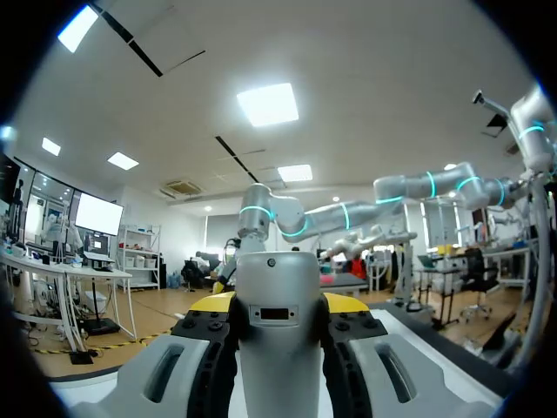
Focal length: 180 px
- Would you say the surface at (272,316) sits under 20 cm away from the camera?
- yep
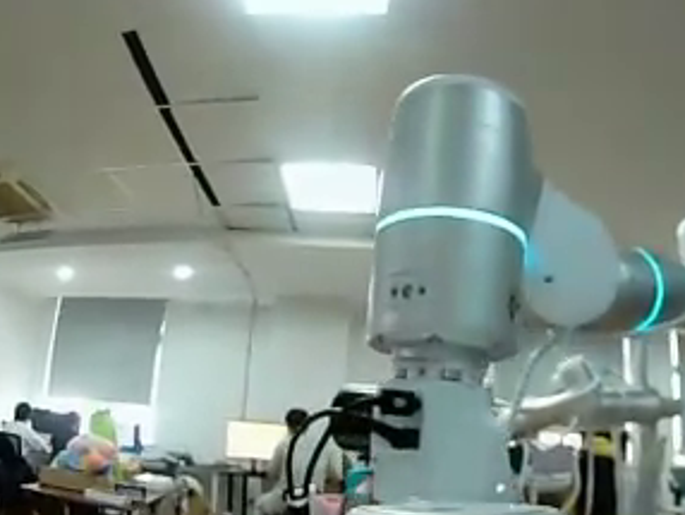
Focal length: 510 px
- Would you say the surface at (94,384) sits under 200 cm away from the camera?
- nope
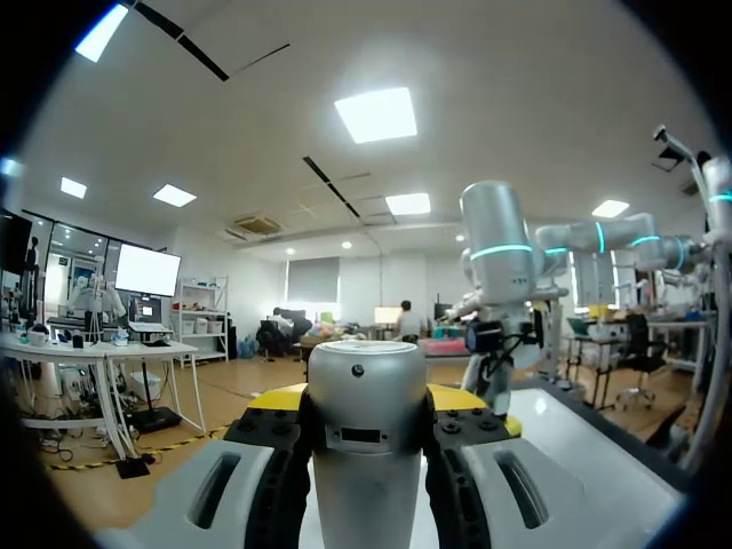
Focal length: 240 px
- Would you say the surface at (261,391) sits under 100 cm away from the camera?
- nope
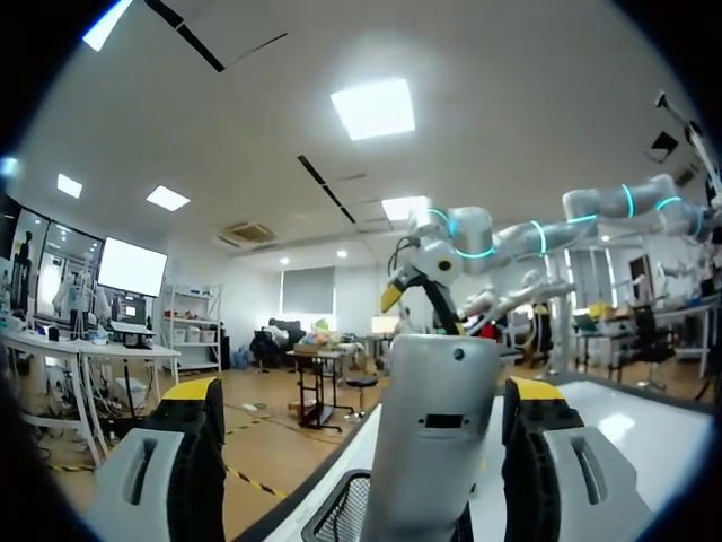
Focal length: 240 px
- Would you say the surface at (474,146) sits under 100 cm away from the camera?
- nope
